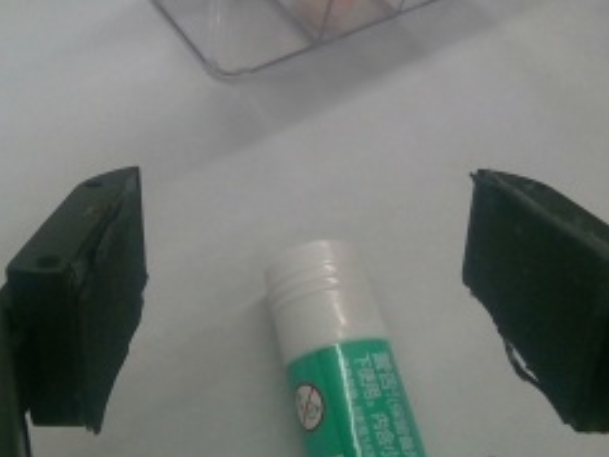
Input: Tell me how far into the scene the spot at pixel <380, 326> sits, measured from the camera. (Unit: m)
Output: 0.131 metres
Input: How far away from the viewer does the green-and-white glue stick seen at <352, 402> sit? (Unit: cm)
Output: 11.9 centimetres
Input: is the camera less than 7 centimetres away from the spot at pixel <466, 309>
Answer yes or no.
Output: no
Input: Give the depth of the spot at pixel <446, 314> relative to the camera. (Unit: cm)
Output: 16.0 centimetres
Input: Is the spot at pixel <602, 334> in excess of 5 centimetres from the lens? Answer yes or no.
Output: yes
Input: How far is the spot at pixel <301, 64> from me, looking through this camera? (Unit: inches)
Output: 8.0 inches
